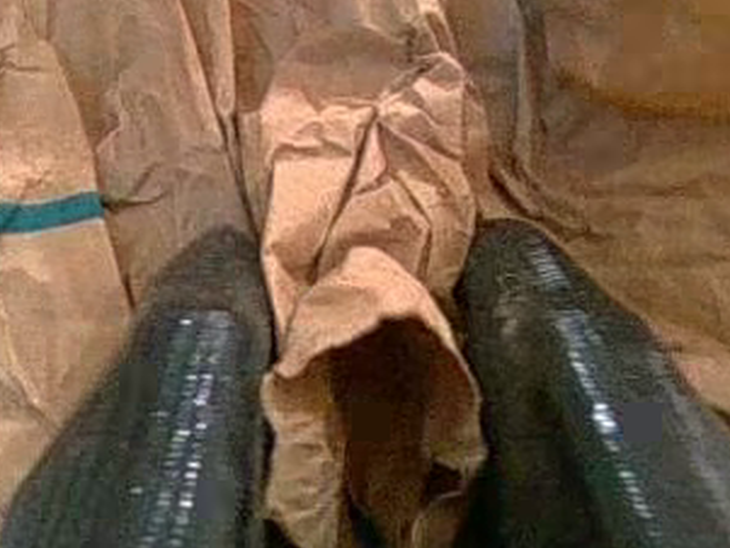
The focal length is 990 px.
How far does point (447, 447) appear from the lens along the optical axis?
80 millimetres

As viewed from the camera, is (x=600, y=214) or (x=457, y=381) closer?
(x=457, y=381)

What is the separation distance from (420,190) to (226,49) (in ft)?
0.103

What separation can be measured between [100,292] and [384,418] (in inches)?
1.58

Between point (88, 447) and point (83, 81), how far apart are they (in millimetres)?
67

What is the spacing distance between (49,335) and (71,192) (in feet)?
0.065

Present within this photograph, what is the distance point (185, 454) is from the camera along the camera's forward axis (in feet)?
0.211

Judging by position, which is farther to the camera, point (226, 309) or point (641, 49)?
point (641, 49)

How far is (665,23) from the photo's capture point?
11.4 centimetres

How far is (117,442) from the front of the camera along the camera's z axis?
6.5 cm

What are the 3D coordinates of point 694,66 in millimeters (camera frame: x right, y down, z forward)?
(37, -24, 113)

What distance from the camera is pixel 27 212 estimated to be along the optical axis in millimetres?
110

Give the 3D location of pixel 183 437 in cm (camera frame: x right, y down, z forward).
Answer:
(-1.2, 1.1, 6.5)

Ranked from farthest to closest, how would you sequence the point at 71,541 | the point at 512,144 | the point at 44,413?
the point at 512,144 → the point at 44,413 → the point at 71,541

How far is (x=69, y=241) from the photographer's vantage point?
110mm

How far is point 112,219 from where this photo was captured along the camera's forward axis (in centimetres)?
11.6

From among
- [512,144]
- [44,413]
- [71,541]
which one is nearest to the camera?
[71,541]

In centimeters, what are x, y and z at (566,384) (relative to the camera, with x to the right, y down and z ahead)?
(1.4, 0.8, 7.0)

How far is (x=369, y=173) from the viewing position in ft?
0.328

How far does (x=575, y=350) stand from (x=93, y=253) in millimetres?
60

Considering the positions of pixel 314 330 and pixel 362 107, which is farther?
pixel 362 107

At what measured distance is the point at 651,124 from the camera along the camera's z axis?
0.117 meters

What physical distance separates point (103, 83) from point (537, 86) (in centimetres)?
5.4
